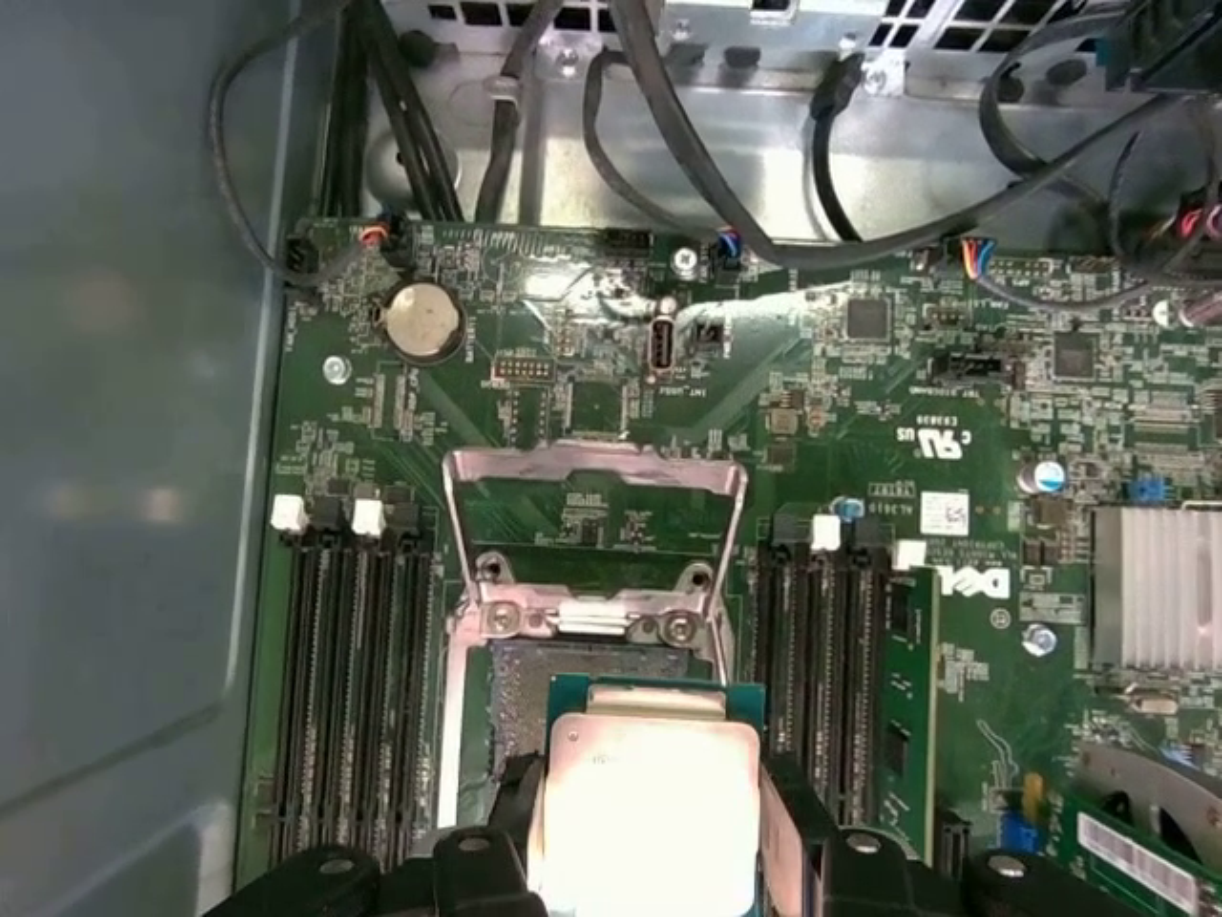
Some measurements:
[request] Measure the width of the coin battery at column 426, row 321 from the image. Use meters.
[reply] approximately 0.022 meters
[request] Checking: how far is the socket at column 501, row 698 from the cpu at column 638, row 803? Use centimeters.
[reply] approximately 6.1 centimeters
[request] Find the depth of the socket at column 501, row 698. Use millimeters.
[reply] approximately 198 millimeters
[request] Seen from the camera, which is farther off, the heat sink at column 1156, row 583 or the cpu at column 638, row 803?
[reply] the heat sink
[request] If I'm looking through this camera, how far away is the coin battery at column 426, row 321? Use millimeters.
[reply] approximately 204 millimeters
